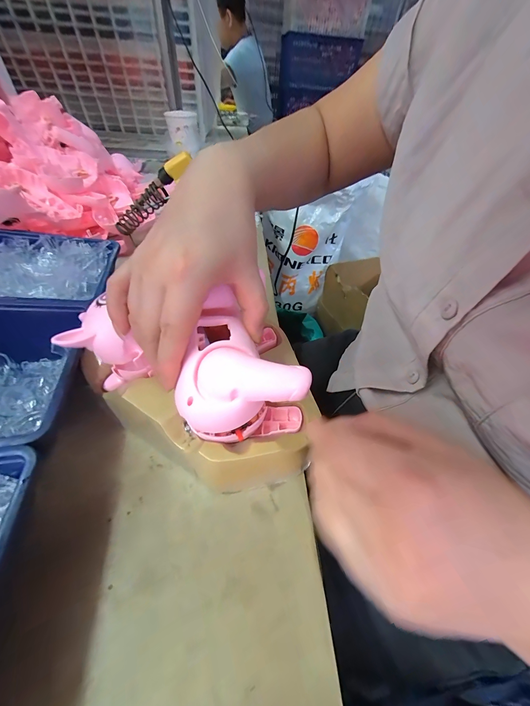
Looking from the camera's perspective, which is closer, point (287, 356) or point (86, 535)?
point (86, 535)

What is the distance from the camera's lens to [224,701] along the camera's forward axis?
0.131 meters

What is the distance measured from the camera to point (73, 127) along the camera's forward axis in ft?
1.635

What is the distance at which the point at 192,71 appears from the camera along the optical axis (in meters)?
1.030

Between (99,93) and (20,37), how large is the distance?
0.529m

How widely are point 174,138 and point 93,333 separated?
78.6 cm

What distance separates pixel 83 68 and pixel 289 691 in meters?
1.733

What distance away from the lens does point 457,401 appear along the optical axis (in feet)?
0.604

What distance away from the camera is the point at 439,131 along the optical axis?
18.8 cm

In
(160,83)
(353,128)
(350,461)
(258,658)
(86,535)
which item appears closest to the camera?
(350,461)

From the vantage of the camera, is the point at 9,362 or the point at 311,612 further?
the point at 9,362

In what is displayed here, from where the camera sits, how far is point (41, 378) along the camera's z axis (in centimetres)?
24.0

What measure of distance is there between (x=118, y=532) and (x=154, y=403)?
87 mm

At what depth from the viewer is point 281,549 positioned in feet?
0.582

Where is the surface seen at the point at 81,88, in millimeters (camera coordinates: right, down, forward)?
(-751, -1079, 1072)

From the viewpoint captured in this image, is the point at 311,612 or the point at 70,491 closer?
the point at 311,612

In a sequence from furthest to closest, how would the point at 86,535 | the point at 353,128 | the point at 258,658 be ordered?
the point at 353,128 → the point at 86,535 → the point at 258,658

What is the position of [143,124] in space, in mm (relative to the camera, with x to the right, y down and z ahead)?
(-538, -1012, 1164)

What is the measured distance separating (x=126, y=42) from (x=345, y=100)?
1.395 meters

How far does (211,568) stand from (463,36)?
0.373m

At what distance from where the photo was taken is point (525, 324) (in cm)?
12.2

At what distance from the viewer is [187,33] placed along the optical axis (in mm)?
983

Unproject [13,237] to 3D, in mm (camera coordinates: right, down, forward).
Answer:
(-306, -141, 319)
